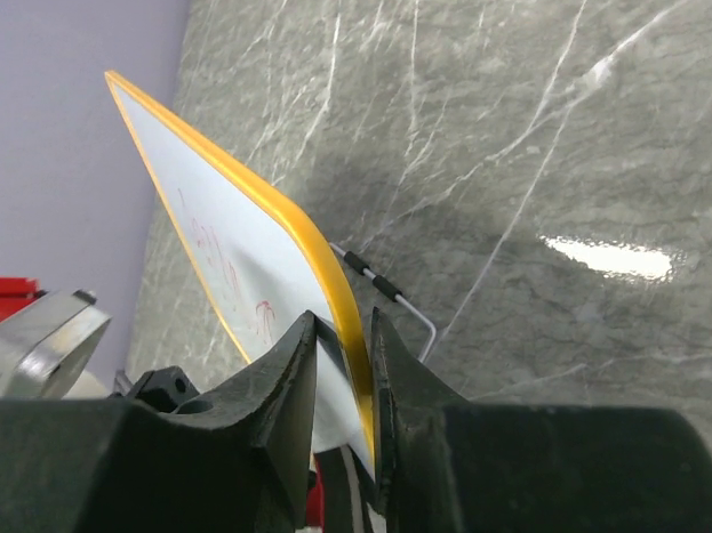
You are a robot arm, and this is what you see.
<question>From the camera's point of view, which is nearer: pixel <538, 229> or pixel <180, 314>?</question>
<answer>pixel <538, 229></answer>
<question>Which object has the greater depth, pixel <522, 380> or pixel <689, 124>?</question>
<answer>pixel <522, 380></answer>
<question>Is pixel <257, 166> or pixel <661, 365> the nearer one?</question>
<answer>pixel <661, 365></answer>
